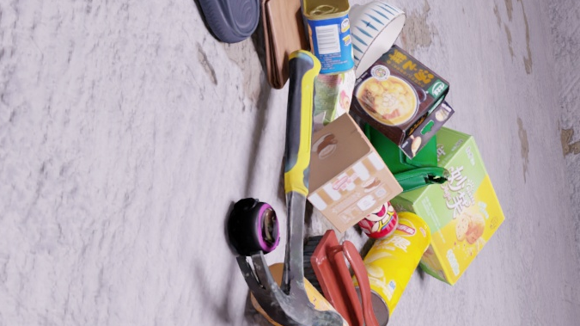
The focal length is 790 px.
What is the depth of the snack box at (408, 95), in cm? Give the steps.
Opposite edges: (367, 69), (440, 129)
Actual size ≈ 13.2 cm
Size in the image = sqrt((440 - 367)^2 + (129 - 69)^2) = 94 px
Depth = focal length * actual size / size in the image = 790 * 13.2 / 94 = 110.9 cm
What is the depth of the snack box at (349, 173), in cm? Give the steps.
Opposite edges: (313, 133), (369, 214)
Actual size ≈ 11.7 cm
Size in the image = sqrt((369 - 313)^2 + (214 - 133)^2) = 98 px
Depth = focal length * actual size / size in the image = 790 * 11.7 / 98 = 94.3 cm
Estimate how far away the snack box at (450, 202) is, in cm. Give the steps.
Opposite edges: (442, 128), (450, 284)
Actual size ≈ 24.9 cm
Size in the image = sqrt((450 - 442)^2 + (284 - 128)^2) = 156 px
Depth = focal length * actual size / size in the image = 790 * 24.9 / 156 = 126.1 cm
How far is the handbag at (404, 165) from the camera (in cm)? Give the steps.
Opposite edges: (365, 124), (409, 191)
Actual size ≈ 11.7 cm
Size in the image = sqrt((409 - 365)^2 + (191 - 124)^2) = 80 px
Depth = focal length * actual size / size in the image = 790 * 11.7 / 80 = 115.5 cm
